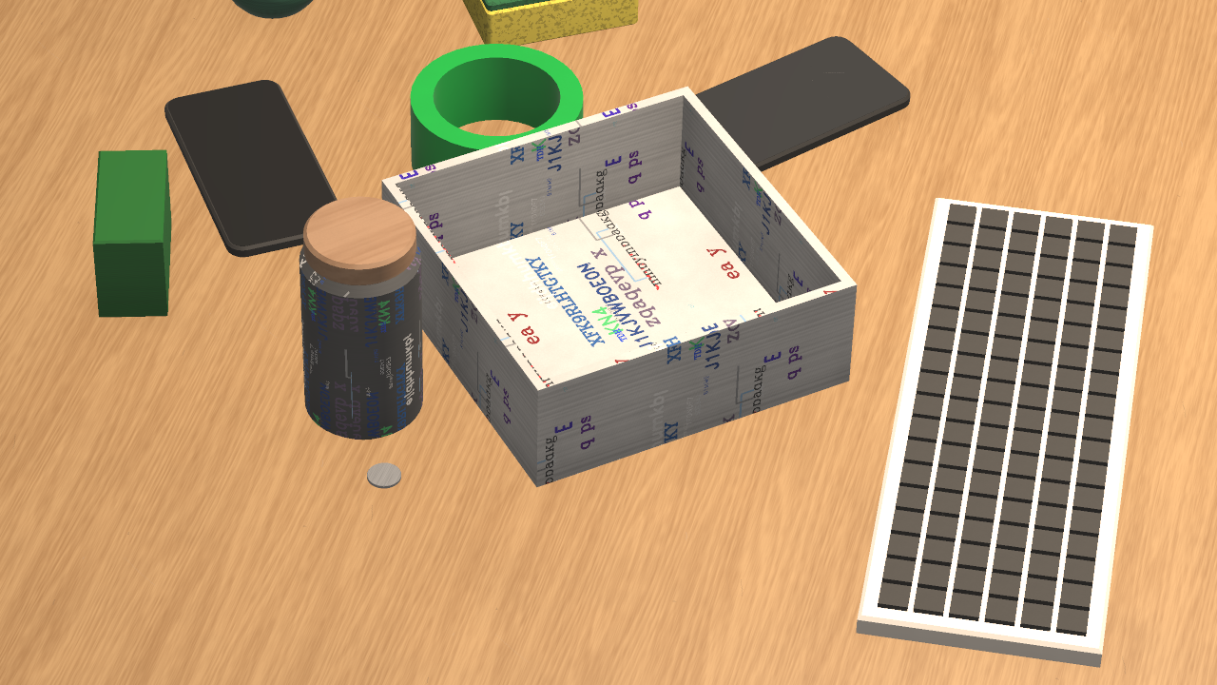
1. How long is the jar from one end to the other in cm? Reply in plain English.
Looks like 14 cm.
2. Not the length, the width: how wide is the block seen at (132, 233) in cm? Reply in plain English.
4 cm
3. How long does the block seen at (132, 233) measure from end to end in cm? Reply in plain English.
Approximately 10 cm.
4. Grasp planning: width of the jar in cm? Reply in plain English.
About 7 cm.
